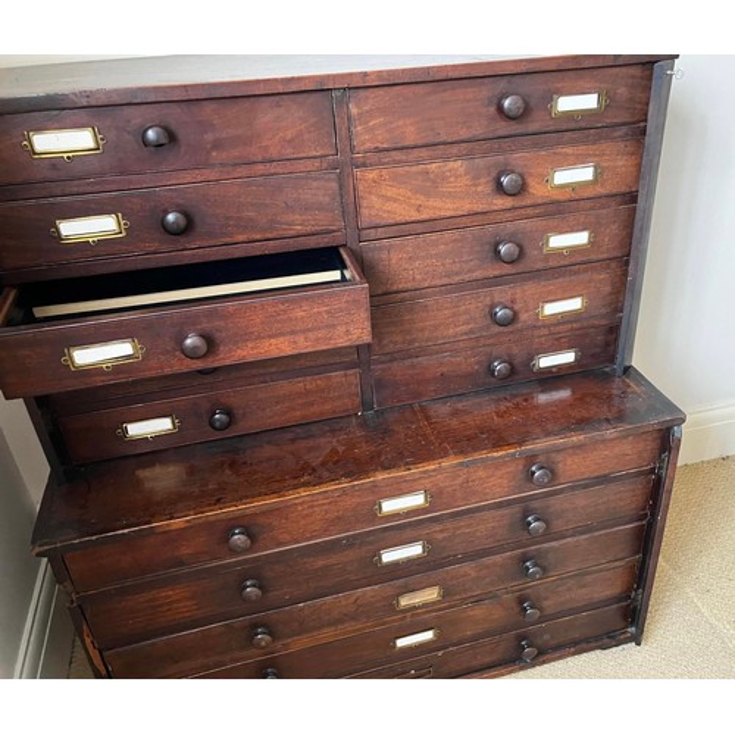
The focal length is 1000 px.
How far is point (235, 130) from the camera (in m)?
0.925
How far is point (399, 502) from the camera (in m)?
1.036
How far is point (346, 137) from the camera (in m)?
0.951
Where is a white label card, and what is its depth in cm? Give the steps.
Position in the image: (103, 353)
Endpoints: (71, 357), (137, 350)
Size in the image = √((137 − 71)² + (357 − 350)²) = 66 px
Actual size ≈ 6.2 cm
Depth = focal length × actual size ÷ size in the image = 1000 × 6.2 ÷ 66 = 93.9 cm
